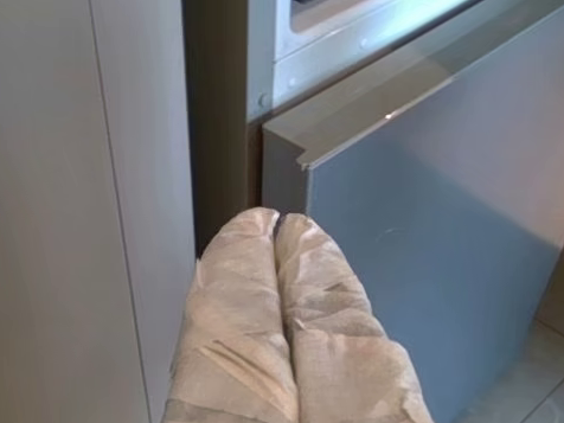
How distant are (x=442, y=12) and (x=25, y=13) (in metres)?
0.389

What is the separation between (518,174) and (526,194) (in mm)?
64

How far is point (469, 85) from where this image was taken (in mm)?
636

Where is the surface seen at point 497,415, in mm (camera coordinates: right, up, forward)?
(353, -340, 1293)

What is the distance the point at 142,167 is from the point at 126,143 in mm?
27

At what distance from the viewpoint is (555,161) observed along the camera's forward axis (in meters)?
0.906

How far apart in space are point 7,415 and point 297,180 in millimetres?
260

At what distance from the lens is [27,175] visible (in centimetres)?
42.9

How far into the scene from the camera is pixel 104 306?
544 mm

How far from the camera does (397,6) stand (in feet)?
2.030

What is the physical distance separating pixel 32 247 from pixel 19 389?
118 mm

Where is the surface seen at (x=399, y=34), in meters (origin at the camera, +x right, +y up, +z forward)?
(0.090, 0.137, 0.632)

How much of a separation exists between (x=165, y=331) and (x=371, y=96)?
246mm

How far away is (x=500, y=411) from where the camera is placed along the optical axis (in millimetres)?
1301

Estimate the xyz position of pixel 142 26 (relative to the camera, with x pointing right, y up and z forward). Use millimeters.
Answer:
(-81, 105, 448)

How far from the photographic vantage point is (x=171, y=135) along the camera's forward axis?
1.690ft

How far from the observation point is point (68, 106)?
430mm

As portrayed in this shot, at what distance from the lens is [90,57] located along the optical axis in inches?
16.78
